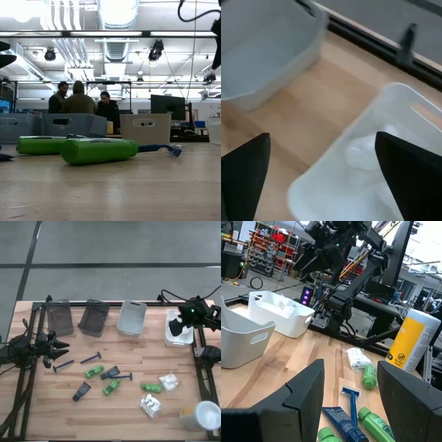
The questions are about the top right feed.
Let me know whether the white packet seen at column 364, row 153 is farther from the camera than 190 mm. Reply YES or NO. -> YES.
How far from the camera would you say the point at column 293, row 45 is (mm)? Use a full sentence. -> The range from the camera to the point at column 293, row 45 is 357 mm.
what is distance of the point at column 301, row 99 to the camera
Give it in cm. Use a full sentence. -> In camera coordinates, the point at column 301, row 99 has a depth of 32.7 cm.
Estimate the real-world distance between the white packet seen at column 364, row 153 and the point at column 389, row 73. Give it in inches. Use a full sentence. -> The vector from the white packet seen at column 364, row 153 to the point at column 389, row 73 has a length of 6.2 in.
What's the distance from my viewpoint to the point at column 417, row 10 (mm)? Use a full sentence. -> The distance between the lens and the point at column 417, row 10 is 1332 mm.
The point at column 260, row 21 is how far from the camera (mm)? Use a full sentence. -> The distance between the lens and the point at column 260, row 21 is 346 mm.
